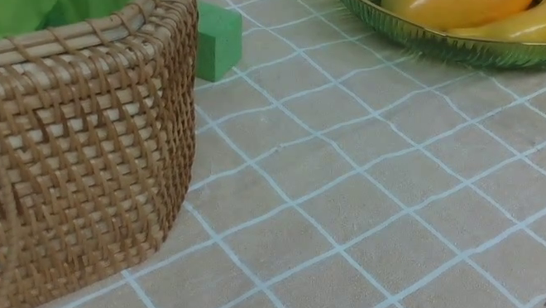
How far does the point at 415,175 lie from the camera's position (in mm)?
450

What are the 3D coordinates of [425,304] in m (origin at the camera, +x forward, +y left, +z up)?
(0.369, -0.076, -0.075)

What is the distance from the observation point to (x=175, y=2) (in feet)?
1.078

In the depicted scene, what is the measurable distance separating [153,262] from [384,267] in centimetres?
11.9

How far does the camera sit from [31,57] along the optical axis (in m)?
0.275

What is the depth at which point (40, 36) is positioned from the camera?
0.279 metres

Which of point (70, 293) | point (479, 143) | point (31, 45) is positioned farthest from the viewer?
point (479, 143)

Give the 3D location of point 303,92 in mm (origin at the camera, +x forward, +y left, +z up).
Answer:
(514, -21, 42)

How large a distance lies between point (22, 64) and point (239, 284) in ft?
0.509

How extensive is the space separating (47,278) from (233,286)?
88 mm

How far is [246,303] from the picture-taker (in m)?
0.360

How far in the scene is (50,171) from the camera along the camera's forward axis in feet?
0.980

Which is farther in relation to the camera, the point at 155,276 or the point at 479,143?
the point at 479,143

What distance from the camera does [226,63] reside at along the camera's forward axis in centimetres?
51.3

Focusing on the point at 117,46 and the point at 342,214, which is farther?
the point at 342,214

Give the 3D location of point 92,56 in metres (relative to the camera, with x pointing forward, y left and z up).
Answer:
(0.287, 0.068, 0.037)

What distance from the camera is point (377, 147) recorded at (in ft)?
1.540

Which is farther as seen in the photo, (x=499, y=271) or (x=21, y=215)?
(x=499, y=271)

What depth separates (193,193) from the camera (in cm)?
42.0

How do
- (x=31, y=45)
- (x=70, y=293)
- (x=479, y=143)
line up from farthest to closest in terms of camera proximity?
(x=479, y=143)
(x=70, y=293)
(x=31, y=45)

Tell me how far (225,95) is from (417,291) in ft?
0.653

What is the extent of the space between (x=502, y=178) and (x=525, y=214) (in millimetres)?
33

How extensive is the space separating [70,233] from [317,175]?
0.165m
